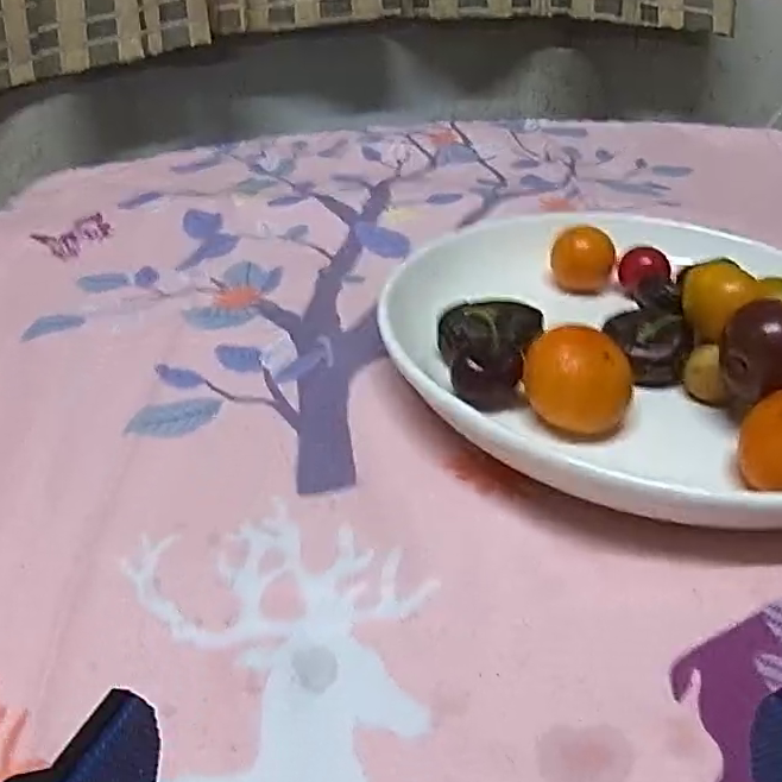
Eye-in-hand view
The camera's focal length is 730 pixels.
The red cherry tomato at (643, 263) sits 0.355m from the camera.
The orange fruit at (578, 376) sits 0.256m from the camera.
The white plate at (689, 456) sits 0.268m from the camera.
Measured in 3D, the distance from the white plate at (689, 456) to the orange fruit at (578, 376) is 0.054m.
